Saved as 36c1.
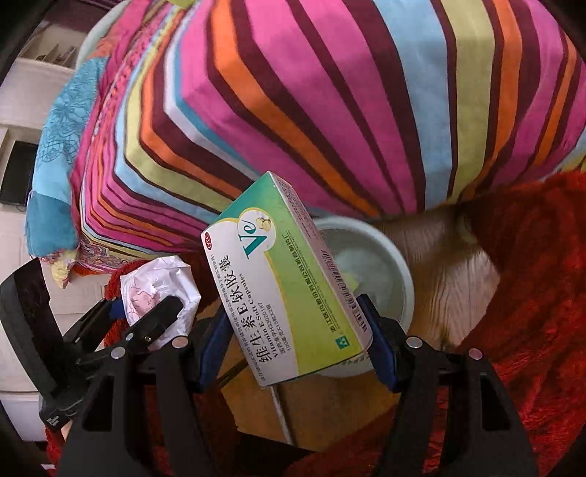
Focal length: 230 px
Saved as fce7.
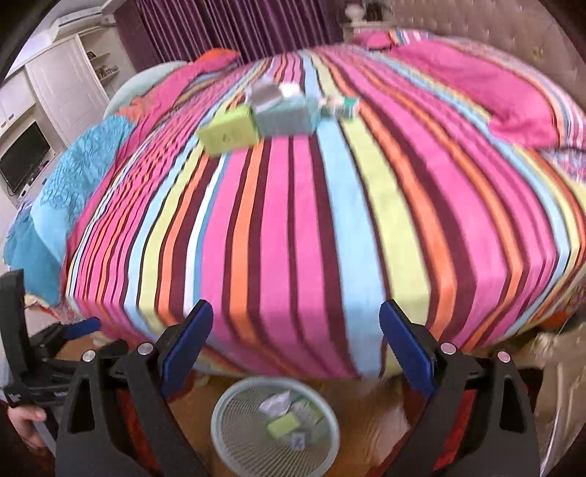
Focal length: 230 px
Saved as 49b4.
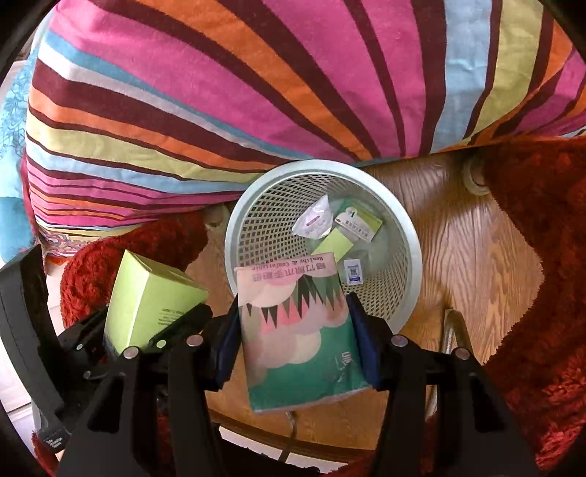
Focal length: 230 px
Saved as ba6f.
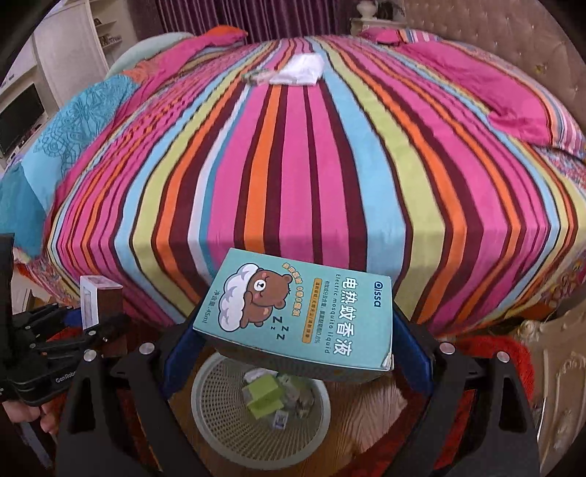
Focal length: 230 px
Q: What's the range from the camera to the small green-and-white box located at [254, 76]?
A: 350 mm
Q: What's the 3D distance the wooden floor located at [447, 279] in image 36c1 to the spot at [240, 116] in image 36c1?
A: 508 mm
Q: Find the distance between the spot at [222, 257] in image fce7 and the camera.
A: 206 mm
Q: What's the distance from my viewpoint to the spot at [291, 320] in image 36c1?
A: 81 mm
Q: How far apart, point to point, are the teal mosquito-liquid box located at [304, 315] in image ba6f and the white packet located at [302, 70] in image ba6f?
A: 399 mm
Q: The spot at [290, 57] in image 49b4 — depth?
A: 79 mm
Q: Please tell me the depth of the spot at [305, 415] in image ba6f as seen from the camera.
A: 408 mm
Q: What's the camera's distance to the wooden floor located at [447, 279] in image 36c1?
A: 423 mm
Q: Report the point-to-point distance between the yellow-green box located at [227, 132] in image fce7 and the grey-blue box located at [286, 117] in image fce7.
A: 90 mm
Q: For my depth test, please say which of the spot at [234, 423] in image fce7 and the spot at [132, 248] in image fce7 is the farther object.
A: The spot at [234, 423] in image fce7
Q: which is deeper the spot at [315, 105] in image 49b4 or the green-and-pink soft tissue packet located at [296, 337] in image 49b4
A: The spot at [315, 105] in image 49b4
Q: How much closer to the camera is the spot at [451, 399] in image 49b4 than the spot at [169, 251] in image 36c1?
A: 355 mm
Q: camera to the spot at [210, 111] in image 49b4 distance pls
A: 110 mm
